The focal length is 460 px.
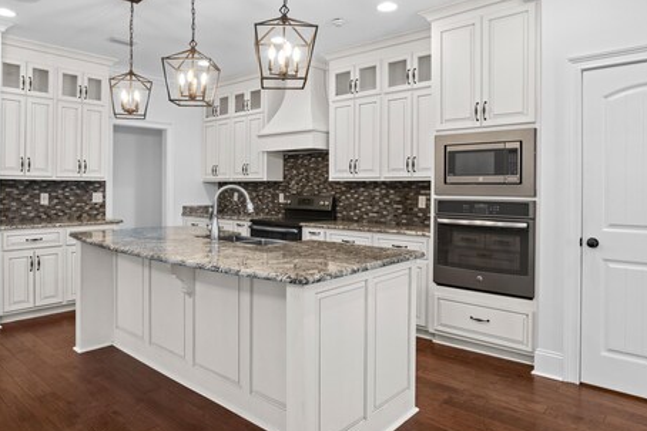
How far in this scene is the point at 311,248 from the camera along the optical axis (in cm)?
265

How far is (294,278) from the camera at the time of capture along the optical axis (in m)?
1.81

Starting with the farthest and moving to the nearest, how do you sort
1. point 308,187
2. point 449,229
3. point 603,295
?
point 308,187, point 449,229, point 603,295

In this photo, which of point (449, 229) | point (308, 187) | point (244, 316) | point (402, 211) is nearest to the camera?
point (244, 316)

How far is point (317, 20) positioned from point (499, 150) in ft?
6.16

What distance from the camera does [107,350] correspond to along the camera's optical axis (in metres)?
3.52

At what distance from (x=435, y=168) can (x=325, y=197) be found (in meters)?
1.74

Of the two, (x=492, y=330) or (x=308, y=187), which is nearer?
(x=492, y=330)

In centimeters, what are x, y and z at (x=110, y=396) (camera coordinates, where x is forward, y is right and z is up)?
(276, -131, -111)

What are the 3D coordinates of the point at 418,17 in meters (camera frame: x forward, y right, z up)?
(3.94, 0.79, 1.68)

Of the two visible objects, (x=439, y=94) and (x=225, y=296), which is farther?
(x=439, y=94)

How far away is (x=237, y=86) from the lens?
5966mm

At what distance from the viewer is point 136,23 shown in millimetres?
3982

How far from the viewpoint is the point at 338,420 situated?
2.12m

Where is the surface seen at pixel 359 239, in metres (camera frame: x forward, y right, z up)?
(4.33, 0.33, -0.22)

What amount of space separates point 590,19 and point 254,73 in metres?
3.74

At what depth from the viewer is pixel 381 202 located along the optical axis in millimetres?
4904

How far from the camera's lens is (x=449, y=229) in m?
3.75

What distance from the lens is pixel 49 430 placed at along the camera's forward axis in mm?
2331

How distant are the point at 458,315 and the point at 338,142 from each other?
206 centimetres

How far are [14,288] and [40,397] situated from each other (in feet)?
6.37

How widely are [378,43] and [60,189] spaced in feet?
12.5

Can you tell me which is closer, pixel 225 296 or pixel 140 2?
pixel 225 296
